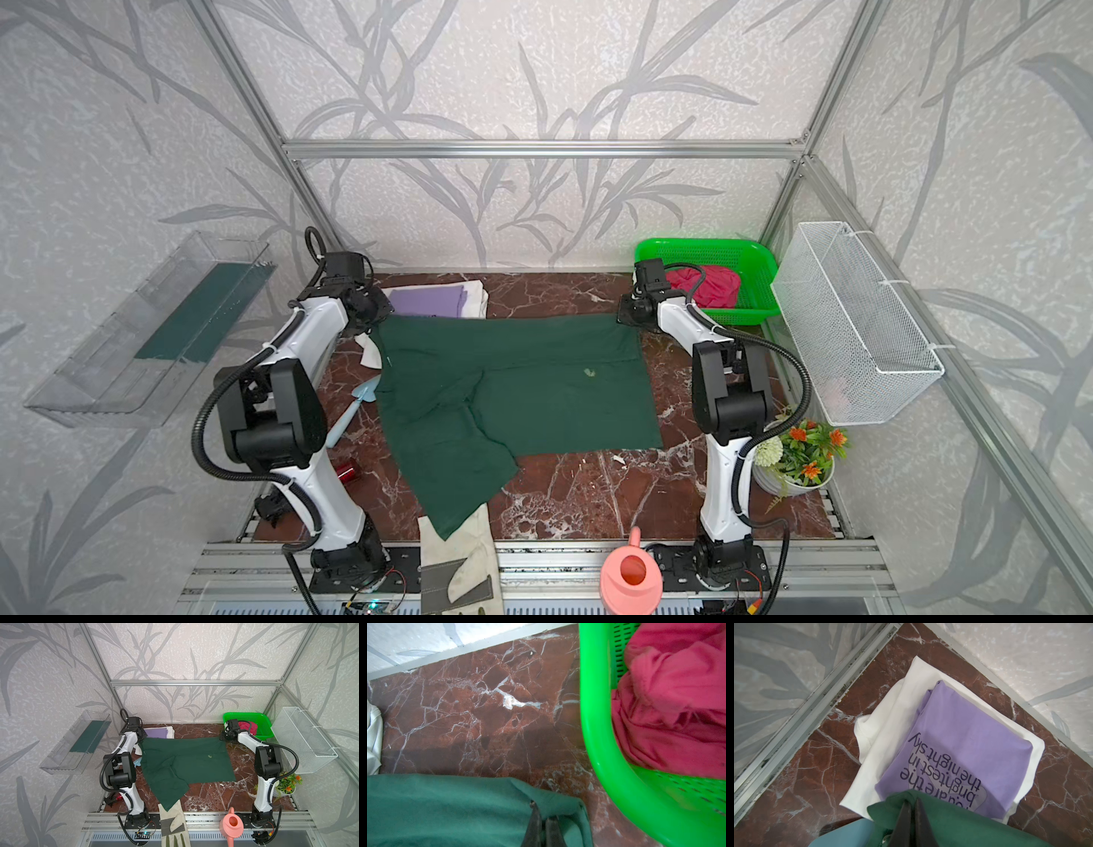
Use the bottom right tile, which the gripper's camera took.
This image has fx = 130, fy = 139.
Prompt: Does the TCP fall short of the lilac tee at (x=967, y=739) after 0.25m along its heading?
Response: No.

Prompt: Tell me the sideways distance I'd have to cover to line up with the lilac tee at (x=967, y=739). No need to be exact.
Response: Right 9cm.

